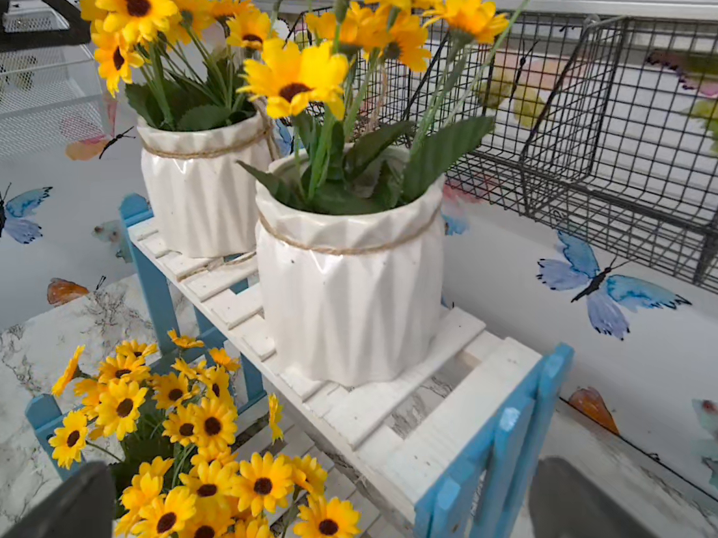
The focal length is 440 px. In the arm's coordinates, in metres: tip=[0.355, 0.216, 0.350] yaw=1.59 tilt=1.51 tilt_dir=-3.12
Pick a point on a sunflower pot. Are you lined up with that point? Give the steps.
Sunflower pot: pixel (202, 194)
Spot straight below the gripper: below the picture
Gap right in the picture: about -0.070 m
Gap up in the picture: about 0.188 m
Picture right, in the arm's axes = (cos(yaw), sin(yaw)) = (cos(1.59), sin(1.59)) = (-0.019, 1.000)
Picture up, in the arm's axes = (-sin(yaw), cos(yaw)) = (-1.000, -0.019)
Move = gap right * picture right + gap up * picture up = -0.070 * (-0.019, 1.000) + 0.188 * (-1.000, -0.019) = (-0.187, -0.074) m
New position = tip + move = (0.355, 0.216) + (-0.187, -0.074) = (0.168, 0.142) m
Distance to move = sqrt((-0.187)^2 + (-0.074)^2) = 0.201 m
Lined up (within 0.02 m)? 0.201 >= 0.02, so no
